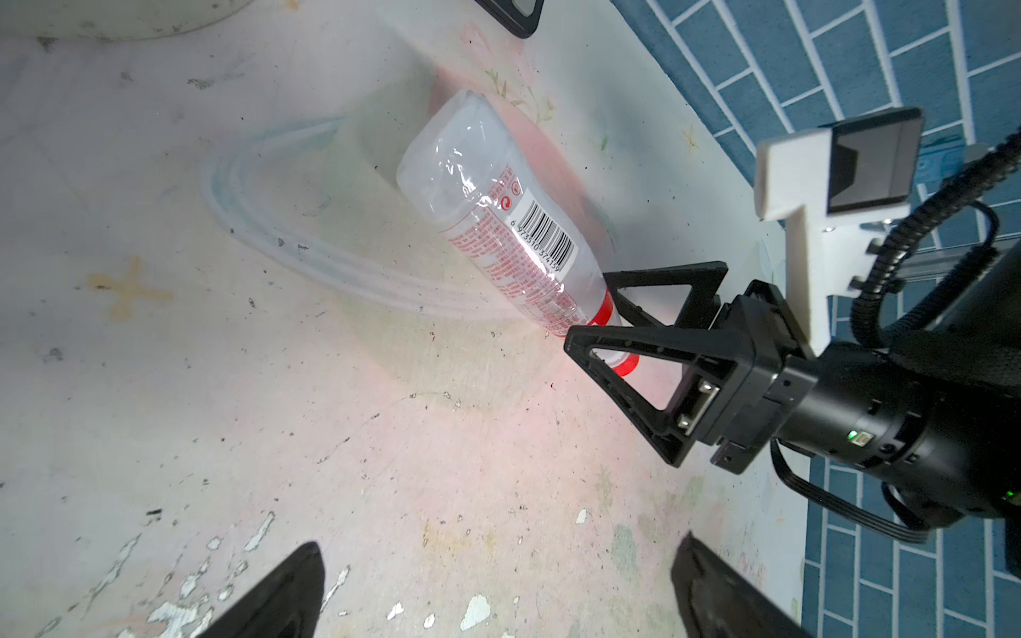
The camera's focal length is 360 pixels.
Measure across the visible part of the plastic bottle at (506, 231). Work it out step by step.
Actual span ≈ 5.1 cm
Endpoints: (470, 258), (551, 199)
Span in the image = √((551 - 470)² + (258 - 199)²) = 100 px
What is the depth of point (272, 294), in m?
0.165
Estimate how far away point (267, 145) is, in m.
0.166
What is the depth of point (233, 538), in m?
0.155
